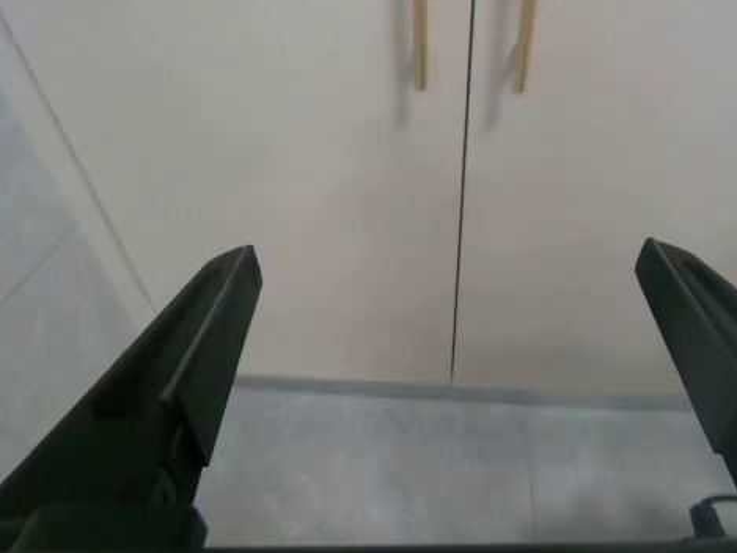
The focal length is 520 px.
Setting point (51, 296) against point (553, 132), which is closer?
point (553, 132)

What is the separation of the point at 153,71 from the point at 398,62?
0.204 metres

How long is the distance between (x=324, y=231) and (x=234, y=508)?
41.9cm

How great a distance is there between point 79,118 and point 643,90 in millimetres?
486

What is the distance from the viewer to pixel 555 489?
0.685m

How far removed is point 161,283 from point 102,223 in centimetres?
8.8

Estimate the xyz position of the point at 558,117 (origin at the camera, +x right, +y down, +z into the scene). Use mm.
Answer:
(159, -133, 418)

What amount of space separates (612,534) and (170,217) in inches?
26.32

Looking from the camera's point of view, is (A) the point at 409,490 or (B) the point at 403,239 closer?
(B) the point at 403,239

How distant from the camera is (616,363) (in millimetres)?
626

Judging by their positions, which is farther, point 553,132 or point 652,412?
point 652,412

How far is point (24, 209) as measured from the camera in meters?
0.529

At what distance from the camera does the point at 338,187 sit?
0.494 m

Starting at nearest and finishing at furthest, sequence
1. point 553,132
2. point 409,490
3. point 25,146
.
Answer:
point 553,132, point 25,146, point 409,490

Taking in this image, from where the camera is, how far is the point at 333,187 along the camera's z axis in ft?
1.622

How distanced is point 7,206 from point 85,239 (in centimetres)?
10.7

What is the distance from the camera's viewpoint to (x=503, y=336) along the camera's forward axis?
610 mm

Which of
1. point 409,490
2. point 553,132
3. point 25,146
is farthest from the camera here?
point 409,490

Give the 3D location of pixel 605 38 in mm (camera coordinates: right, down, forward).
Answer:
(178, -179, 372)

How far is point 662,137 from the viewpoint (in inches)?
16.47

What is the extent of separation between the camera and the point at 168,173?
51.1 centimetres

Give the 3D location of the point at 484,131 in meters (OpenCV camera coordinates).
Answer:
(0.100, -0.124, 0.434)

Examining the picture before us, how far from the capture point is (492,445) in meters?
0.736
